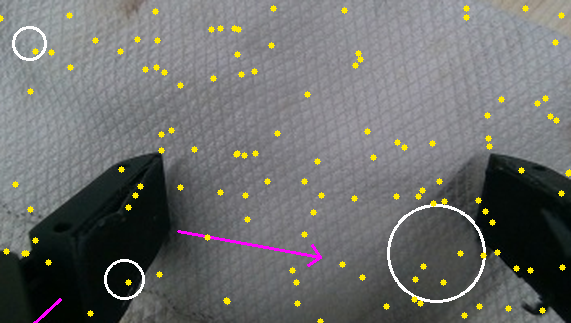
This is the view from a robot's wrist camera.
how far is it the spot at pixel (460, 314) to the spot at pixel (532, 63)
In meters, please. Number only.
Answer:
0.077
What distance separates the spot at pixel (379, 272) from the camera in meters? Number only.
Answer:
0.102
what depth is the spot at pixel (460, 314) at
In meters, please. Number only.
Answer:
0.102
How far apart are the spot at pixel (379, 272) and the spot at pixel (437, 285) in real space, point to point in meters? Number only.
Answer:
0.017
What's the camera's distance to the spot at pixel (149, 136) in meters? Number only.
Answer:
0.107
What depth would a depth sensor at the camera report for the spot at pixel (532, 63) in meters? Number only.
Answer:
0.101
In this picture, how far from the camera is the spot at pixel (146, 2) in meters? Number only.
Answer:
0.108
